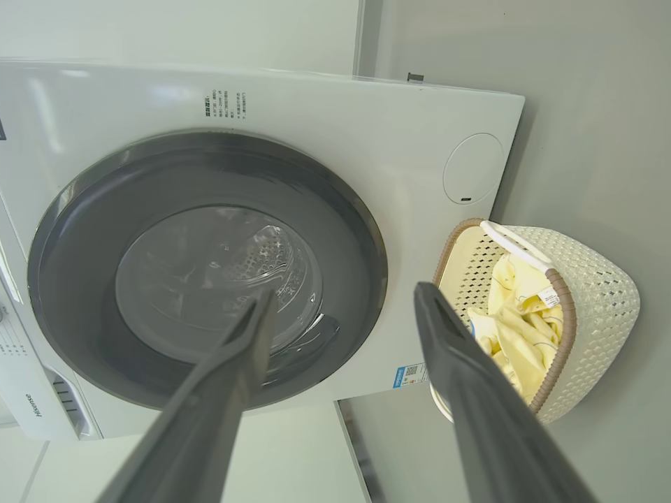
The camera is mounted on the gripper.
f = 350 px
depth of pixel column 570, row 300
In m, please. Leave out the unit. 0.335
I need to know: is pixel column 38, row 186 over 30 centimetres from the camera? yes
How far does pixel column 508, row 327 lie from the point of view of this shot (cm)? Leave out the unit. 42.2
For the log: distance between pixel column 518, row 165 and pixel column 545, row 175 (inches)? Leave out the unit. 2.3
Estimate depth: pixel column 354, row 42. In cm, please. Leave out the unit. 96.9
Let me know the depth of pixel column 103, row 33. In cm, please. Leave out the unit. 83.8
